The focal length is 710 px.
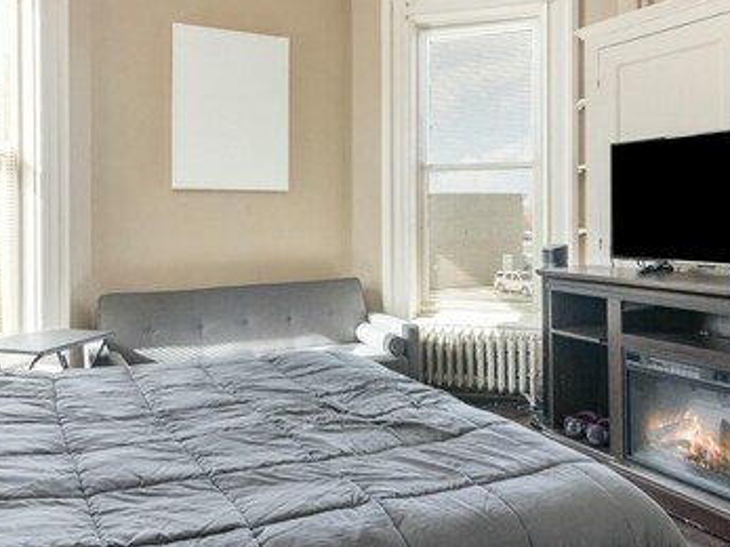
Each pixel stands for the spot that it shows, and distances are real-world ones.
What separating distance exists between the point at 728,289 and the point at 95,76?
3.28 meters

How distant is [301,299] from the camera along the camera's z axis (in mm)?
4187

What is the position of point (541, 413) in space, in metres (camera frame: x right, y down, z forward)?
(0.97, 0.77, 3.93)

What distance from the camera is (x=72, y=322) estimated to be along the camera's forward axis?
12.3 feet

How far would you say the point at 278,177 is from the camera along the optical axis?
4378 mm

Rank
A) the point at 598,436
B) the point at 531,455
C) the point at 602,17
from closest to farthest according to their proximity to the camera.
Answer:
the point at 531,455 → the point at 598,436 → the point at 602,17

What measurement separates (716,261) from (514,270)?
5.04 feet

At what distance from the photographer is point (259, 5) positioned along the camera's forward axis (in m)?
4.33

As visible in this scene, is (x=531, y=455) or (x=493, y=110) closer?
(x=531, y=455)

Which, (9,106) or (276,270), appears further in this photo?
(276,270)

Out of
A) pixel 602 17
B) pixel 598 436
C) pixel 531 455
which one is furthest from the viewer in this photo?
pixel 602 17

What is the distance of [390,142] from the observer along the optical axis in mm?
4530

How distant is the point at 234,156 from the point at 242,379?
2.32 m

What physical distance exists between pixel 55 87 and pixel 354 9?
2.00 metres

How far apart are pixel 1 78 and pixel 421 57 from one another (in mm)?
2474

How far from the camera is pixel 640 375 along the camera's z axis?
3.16m

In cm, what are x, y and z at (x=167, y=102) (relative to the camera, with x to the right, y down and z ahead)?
(-116, -100, 406)

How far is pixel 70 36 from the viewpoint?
3660 mm

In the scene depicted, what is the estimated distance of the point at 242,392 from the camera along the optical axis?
81.3 inches

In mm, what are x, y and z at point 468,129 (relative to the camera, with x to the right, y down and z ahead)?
(651, -918, 4526)

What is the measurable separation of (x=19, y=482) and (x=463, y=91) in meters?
3.81

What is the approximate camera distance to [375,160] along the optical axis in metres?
4.59

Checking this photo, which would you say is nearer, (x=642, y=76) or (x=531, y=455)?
(x=531, y=455)
